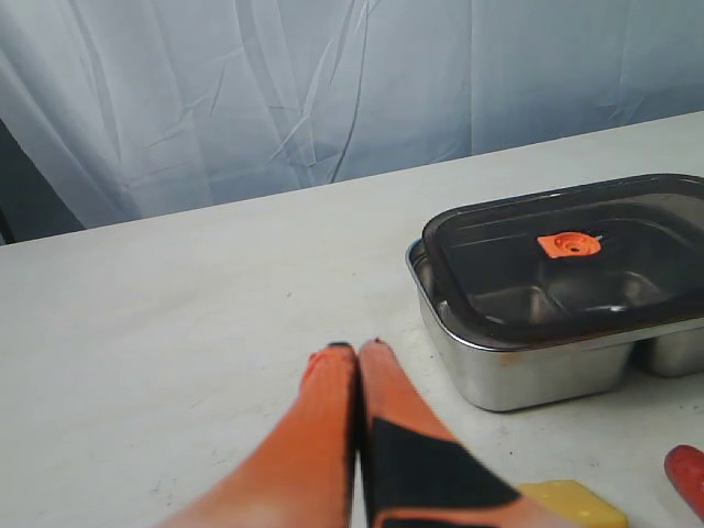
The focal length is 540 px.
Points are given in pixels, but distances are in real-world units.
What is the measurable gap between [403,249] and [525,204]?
0.137m

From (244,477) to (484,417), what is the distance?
0.292 m

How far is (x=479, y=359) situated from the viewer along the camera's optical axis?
1.032 ft

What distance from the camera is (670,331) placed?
0.311 metres

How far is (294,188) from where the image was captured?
74.8 centimetres

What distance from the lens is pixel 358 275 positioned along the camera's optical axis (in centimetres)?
48.8

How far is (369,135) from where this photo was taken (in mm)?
736

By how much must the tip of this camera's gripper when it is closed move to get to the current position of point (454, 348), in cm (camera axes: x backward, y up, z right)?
(-20.8, -3.4, 6.2)

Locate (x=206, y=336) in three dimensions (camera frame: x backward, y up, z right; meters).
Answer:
(-0.434, -0.078, -0.115)

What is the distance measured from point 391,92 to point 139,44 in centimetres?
30.9

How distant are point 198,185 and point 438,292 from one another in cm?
42.9

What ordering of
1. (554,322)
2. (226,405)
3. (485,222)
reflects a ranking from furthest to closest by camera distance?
1. (485,222)
2. (226,405)
3. (554,322)

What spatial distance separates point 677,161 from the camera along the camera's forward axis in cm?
64.5

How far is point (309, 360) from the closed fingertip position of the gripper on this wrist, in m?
0.281

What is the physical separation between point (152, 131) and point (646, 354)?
56.8cm

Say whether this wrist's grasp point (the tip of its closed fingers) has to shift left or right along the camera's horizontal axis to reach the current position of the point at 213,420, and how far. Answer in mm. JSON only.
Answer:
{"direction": "left", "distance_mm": 90}

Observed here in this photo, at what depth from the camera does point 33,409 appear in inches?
15.06

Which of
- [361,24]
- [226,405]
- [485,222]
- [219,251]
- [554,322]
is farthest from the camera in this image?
[361,24]

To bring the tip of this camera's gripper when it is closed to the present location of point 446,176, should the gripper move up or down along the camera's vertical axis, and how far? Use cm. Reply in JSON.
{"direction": "up", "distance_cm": 11.0}

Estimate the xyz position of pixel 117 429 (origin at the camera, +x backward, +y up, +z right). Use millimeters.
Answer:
(-357, -124, -152)

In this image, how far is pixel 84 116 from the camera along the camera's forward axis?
2.087 ft

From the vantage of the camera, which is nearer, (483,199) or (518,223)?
(518,223)

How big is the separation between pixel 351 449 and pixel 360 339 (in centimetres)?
32.3

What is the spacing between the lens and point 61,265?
56.7 cm

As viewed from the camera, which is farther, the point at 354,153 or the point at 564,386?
the point at 354,153

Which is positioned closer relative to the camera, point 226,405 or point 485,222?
point 226,405

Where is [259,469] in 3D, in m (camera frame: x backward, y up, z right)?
(-0.071, -0.030, -0.012)
